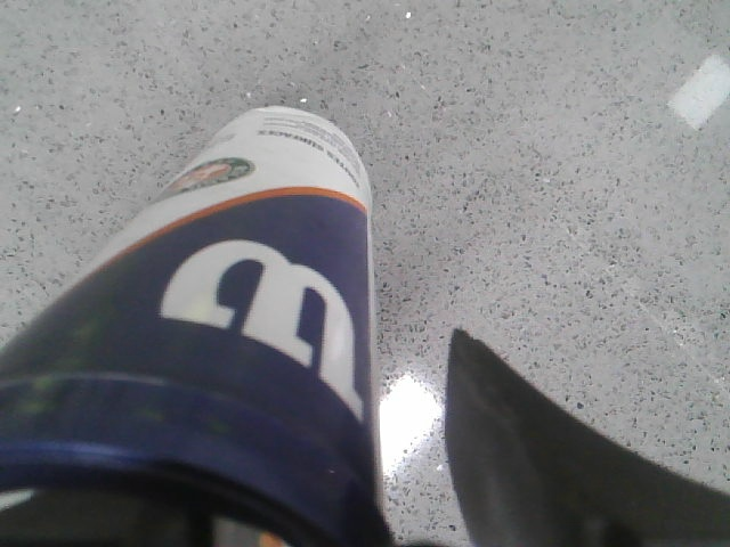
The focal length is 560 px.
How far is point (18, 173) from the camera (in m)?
0.26
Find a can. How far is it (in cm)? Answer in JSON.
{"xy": [199, 375], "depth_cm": 7.7}
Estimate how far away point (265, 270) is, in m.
0.10
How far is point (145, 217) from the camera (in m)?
0.12
